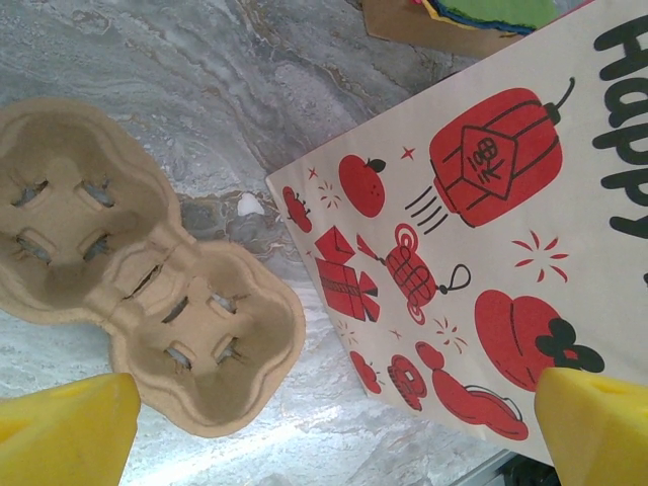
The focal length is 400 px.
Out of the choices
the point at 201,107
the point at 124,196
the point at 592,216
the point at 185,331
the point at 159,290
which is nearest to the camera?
the point at 592,216

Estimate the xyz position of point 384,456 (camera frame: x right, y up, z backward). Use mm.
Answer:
(49, -190, -352)

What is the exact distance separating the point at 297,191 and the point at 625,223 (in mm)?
201

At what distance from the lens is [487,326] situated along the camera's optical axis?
0.642 feet

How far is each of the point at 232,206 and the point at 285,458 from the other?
19.8 centimetres

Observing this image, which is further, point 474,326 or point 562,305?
point 474,326

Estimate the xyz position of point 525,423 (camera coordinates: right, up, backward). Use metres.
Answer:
(0.102, -0.093, -0.204)

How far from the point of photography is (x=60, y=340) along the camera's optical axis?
0.776ft

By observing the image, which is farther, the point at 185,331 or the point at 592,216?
the point at 185,331

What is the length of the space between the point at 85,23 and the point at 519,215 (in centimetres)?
29.1

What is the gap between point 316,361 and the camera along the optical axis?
32.6 centimetres

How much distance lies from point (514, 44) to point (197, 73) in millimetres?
235

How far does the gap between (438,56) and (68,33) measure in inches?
14.04

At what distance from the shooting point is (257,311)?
278 millimetres

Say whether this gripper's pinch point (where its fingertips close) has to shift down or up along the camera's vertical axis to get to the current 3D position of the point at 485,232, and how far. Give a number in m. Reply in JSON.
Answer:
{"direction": "up", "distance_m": 0.040}

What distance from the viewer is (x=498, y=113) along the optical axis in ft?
0.495

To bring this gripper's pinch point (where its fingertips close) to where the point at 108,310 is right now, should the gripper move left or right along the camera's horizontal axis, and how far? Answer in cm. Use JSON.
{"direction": "left", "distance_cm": 12.1}

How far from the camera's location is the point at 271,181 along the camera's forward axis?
31.3 centimetres

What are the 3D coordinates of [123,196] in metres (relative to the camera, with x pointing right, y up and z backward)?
(-0.127, 0.029, -0.244)

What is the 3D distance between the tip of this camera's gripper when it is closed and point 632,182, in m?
0.113

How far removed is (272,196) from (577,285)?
226 mm

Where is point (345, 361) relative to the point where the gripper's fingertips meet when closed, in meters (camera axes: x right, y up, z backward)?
(0.013, -0.067, -0.248)

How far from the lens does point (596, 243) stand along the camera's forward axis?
138 millimetres

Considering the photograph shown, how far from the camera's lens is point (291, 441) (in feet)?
1.008

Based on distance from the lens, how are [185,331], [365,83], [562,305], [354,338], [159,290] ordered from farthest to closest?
[365,83]
[354,338]
[185,331]
[159,290]
[562,305]

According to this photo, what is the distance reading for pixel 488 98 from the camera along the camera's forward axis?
0.152 meters

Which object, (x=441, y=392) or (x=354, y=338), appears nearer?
(x=441, y=392)
